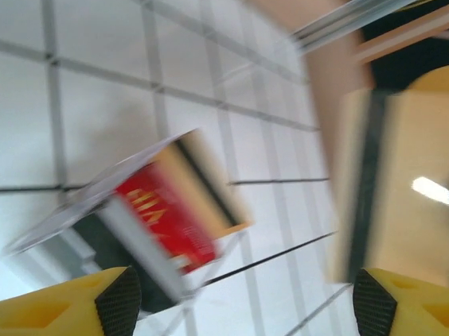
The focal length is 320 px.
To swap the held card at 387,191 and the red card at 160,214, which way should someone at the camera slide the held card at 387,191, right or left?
left
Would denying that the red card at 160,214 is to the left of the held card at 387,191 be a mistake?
yes
